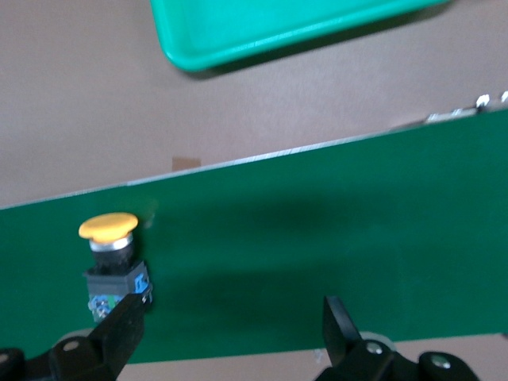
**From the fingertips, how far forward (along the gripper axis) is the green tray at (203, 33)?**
13.6 cm.

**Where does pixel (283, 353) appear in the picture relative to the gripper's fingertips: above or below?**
Below.

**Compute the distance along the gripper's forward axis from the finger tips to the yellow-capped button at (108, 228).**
5.9 cm.

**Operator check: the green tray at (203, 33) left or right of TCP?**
Left.

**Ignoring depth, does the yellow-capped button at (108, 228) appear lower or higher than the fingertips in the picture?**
Higher.

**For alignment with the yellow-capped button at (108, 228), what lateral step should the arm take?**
Left: 9.4 cm.

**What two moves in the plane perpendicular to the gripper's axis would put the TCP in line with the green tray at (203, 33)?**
Left: 3.5 cm, then up: 18.9 cm.

